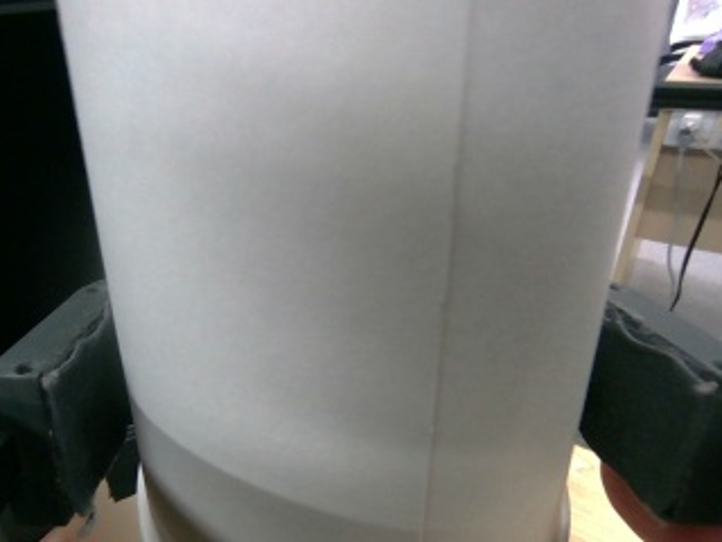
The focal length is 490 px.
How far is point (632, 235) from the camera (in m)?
1.36
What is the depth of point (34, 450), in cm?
6.5
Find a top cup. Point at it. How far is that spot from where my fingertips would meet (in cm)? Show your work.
Where the fingertips would meet: pixel (344, 299), depth ≈ 11.2 cm
Top cup: pixel (280, 249), depth ≈ 4.8 cm
Ahead = object depth - fingertip depth = 4.8 - 11.2 = -6.4 cm
Right of the fingertips ≈ -1.1 cm
Down from the fingertips ≈ -0.9 cm
Total distance = √(ahead² + right² + down²) = √((-6.4)² + (-1.1)² + (-0.9)²) = 6.6 cm
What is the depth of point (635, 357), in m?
0.07
